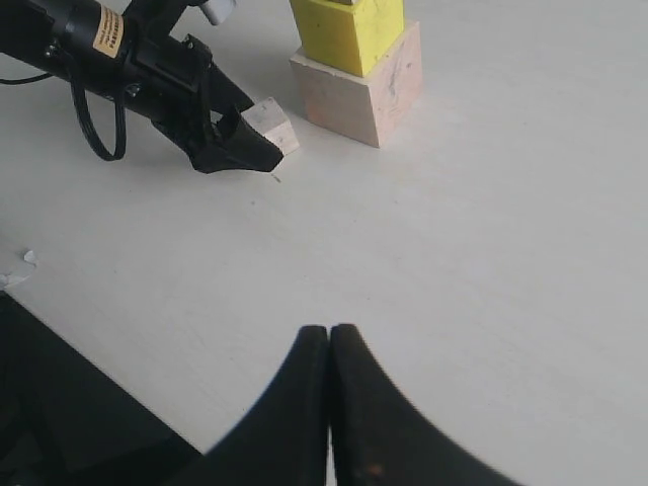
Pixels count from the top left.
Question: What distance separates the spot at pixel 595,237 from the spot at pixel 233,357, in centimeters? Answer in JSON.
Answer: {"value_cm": 28.5}

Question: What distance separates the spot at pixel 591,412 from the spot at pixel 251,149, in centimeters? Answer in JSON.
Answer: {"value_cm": 30.5}

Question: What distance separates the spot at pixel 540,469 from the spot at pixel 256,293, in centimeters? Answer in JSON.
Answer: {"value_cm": 23.1}

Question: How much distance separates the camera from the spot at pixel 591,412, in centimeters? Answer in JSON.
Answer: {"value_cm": 31.4}

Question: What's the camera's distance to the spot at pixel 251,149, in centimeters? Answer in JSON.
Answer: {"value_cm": 41.2}

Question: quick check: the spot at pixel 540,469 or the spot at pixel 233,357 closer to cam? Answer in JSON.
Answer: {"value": "spot at pixel 540,469"}

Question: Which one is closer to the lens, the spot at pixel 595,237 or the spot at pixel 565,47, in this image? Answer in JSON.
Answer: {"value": "spot at pixel 595,237"}

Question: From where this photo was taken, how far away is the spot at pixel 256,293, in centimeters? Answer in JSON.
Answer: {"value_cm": 40.8}

